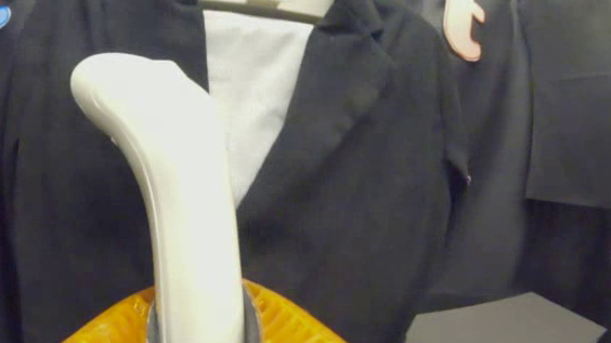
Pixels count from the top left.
In this image, the depth of the spot at x=312, y=182 is roughly 0.230 metres.
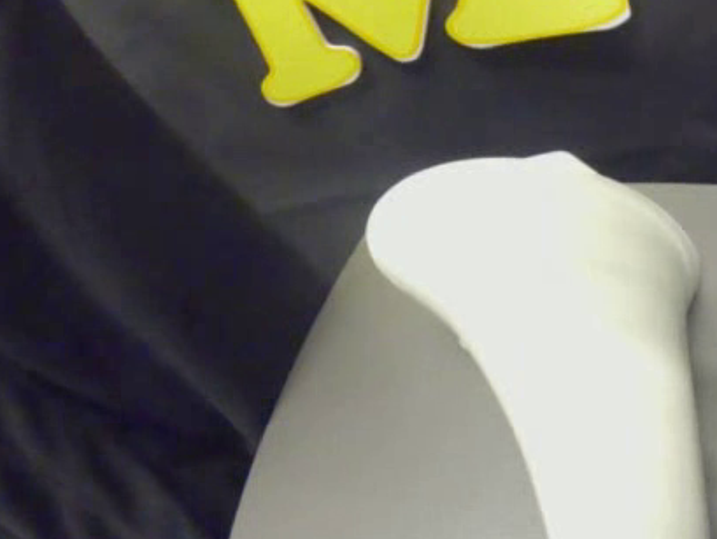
In this image, the depth of the spot at x=456, y=503 is roughly 0.162 metres.
